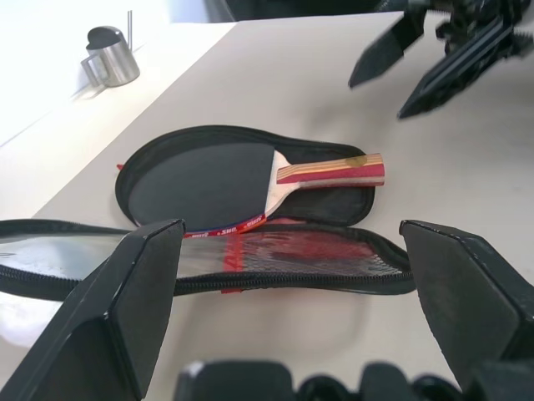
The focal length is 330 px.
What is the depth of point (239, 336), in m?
0.219
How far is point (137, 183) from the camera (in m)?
0.361
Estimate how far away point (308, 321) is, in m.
0.217
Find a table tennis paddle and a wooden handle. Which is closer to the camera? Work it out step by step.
Table tennis paddle: pixel (225, 188), depth ~ 32.6 cm
Wooden handle: pixel (362, 170), depth ~ 28.5 cm
Comparison: 28.5 < 32.6
Closer: wooden handle
